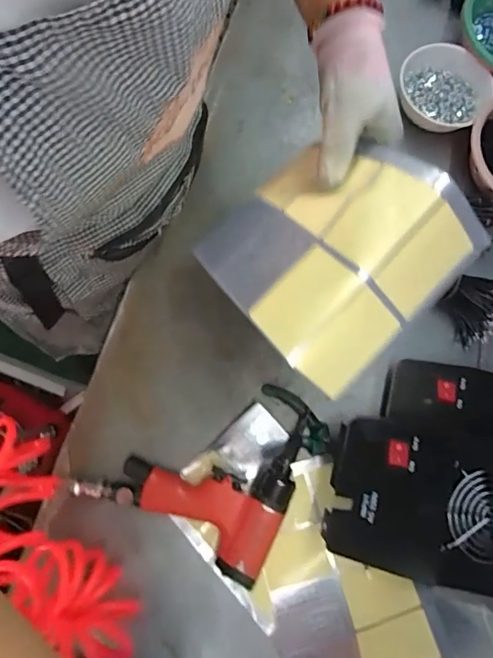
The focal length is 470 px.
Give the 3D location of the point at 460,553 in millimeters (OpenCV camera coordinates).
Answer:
(213, 217, 519)

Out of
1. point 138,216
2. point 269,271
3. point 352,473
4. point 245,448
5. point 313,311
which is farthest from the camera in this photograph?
point 245,448

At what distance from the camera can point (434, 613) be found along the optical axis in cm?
49.8

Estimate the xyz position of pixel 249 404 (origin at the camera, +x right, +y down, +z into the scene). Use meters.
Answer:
(0.004, 0.082, 0.574)

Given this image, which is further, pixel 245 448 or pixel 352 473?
pixel 245 448

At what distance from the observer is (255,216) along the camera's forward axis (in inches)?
15.41

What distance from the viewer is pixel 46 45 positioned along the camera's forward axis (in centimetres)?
16.9

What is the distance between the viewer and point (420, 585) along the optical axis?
53.3 centimetres

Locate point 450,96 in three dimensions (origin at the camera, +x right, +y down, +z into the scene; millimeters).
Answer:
(291, -332, 633)

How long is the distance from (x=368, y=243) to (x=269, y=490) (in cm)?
32.2

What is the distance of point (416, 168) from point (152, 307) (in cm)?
38.0

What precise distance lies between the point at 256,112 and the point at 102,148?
1.612ft

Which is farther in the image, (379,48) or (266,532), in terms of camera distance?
(266,532)

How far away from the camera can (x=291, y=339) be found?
1.035 ft

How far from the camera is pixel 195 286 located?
60.6 cm

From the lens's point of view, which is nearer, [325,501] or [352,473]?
[352,473]

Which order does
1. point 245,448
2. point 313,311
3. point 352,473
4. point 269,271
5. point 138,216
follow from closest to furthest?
point 313,311, point 269,271, point 138,216, point 352,473, point 245,448

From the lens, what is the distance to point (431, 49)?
650mm

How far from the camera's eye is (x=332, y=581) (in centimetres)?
55.3

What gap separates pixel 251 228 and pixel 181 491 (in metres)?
0.311

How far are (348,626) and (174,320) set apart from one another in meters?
0.366

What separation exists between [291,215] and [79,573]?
39.5 cm

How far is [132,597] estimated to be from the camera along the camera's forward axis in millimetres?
545
